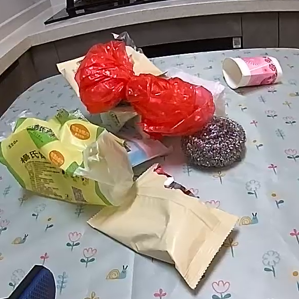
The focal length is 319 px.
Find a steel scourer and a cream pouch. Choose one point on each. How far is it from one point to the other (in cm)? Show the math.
Steel scourer: at (215, 142), depth ~ 35.6 cm
Cream pouch: at (166, 232), depth ~ 26.7 cm
Gap across the image ~ 9.8 cm
Depth gap = 35.6 - 26.7 = 8.9 cm
Distance = sqrt(gap across the image**2 + depth gap**2) = sqrt(9.8**2 + 8.9**2) = 13.2 cm
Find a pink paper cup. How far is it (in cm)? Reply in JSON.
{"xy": [253, 71], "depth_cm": 48.1}
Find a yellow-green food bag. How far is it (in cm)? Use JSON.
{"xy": [57, 159], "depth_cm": 28.5}
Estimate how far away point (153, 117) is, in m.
0.338
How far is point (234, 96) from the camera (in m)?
0.503
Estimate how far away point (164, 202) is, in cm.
29.5
